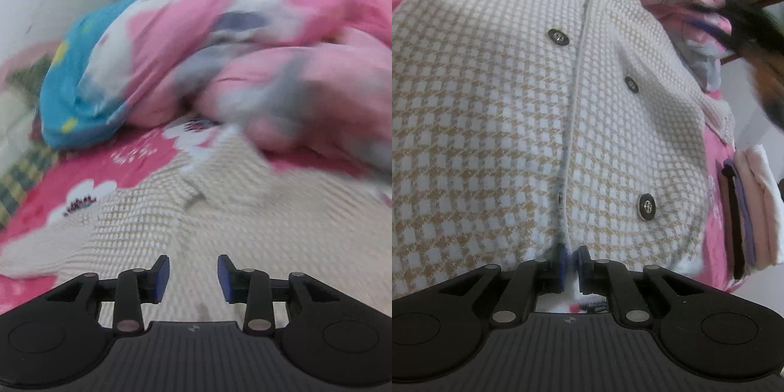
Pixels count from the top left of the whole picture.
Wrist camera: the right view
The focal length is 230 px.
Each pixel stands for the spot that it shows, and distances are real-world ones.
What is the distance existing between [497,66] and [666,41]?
1.352 ft

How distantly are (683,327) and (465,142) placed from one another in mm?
141

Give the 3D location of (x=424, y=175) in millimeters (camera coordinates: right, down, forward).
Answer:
(-89, -12, 99)

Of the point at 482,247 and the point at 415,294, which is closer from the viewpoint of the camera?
the point at 415,294

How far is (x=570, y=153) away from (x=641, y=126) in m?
0.129

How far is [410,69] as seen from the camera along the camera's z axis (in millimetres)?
96

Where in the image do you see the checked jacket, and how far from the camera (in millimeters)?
[480, 135], 127 millimeters

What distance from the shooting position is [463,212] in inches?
4.42

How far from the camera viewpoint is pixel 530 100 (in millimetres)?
159

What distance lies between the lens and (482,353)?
0.042 metres

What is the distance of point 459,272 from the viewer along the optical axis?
102 mm

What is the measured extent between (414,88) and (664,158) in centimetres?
26.5

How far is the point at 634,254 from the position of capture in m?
0.188

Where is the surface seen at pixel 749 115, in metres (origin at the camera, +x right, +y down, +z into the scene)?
(1.065, -0.529, 1.120)

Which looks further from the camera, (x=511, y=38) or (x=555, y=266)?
(x=511, y=38)

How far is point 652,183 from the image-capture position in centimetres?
24.4

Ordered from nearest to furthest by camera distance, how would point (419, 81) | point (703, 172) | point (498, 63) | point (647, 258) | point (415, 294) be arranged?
point (415, 294)
point (419, 81)
point (498, 63)
point (647, 258)
point (703, 172)

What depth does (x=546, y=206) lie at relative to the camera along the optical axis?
0.495 ft
